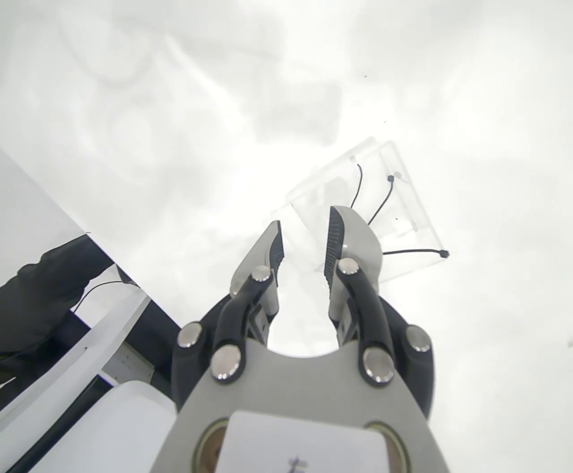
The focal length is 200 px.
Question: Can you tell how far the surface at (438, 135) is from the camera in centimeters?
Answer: That's 14.8 centimeters.

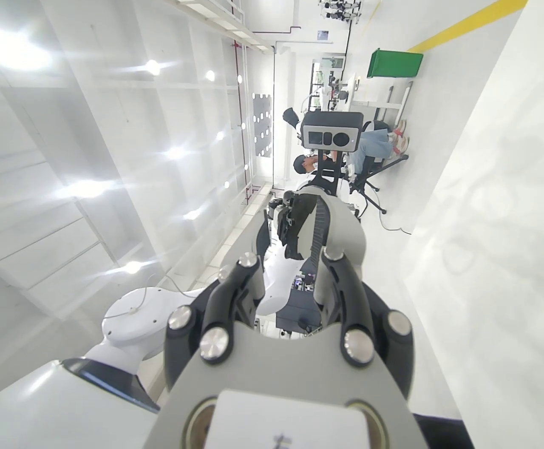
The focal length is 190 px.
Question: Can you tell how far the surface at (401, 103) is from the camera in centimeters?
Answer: That's 212.5 centimeters.

